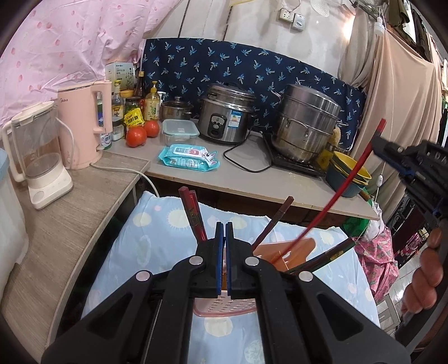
Edge to edge, the rice cooker seen at <227, 115> spans 23.5 cm.
Of the two, the grey desk seen at <280, 190> and the pale blue cloth seen at <168, 246>, the one nearest the camera is the pale blue cloth.
In terms of distance to the camera, between the wipes pack seen at <188, 155> and the rice cooker seen at <227, 115> the larger belongs to the rice cooker.
